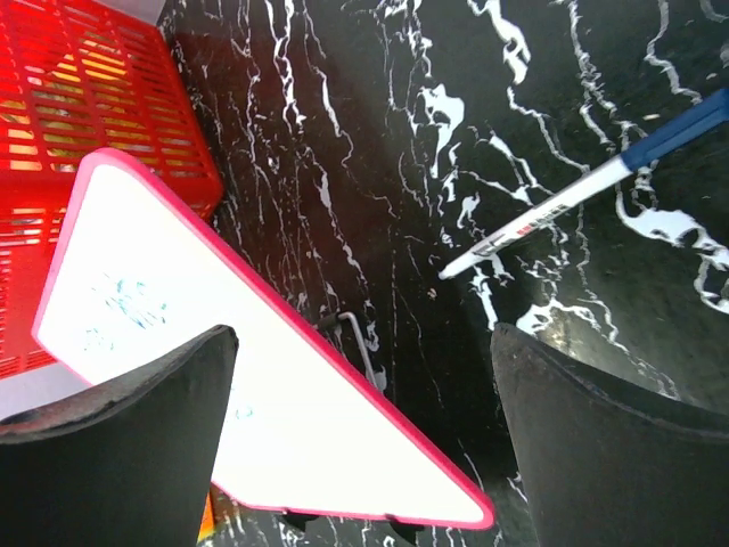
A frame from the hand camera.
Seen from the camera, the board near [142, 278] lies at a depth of 24.0 cm.
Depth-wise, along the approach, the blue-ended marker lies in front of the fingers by 8.9 cm.
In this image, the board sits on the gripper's left.
